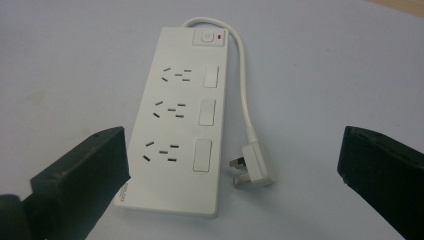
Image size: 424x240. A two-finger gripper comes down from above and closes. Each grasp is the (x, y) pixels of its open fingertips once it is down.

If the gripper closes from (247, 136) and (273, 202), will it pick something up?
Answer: Yes

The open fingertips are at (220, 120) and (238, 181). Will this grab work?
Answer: No

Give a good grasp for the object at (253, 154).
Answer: [[248, 139], [268, 199]]

